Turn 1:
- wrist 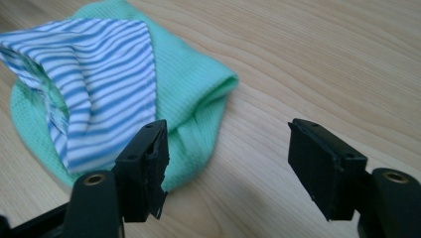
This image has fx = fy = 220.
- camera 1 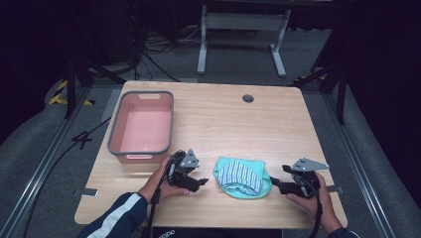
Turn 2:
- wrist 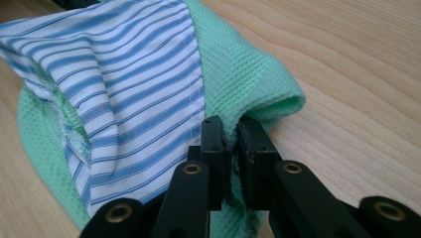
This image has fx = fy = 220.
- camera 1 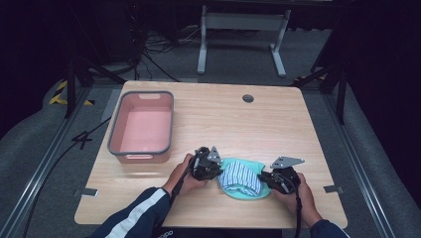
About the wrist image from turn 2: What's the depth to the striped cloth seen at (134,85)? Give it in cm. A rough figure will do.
12 cm.
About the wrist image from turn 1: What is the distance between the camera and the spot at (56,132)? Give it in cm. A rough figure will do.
13 cm.
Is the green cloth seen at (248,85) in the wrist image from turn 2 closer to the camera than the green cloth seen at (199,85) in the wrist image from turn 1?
Yes.
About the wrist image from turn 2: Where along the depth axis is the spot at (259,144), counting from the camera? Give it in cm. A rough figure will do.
8 cm.
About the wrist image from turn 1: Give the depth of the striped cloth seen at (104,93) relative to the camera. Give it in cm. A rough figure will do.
14 cm.
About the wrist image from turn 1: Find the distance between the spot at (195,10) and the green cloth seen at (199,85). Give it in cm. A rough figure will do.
12 cm.
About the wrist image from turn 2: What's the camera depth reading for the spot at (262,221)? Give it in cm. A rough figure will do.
8 cm.
